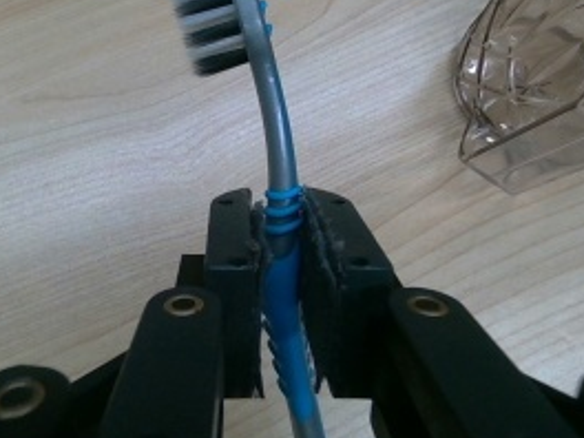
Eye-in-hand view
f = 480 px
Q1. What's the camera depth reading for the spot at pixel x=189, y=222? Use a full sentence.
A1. The distance from the camera to the spot at pixel x=189, y=222 is 18 centimeters.

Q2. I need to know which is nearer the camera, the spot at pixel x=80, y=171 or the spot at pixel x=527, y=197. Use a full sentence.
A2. Of the two, the spot at pixel x=80, y=171 and the spot at pixel x=527, y=197, the one nearest the camera is the spot at pixel x=80, y=171.

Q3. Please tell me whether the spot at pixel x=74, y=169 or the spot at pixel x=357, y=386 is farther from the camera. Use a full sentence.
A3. Depth comparison of the spot at pixel x=74, y=169 and the spot at pixel x=357, y=386: the farther is the spot at pixel x=74, y=169.

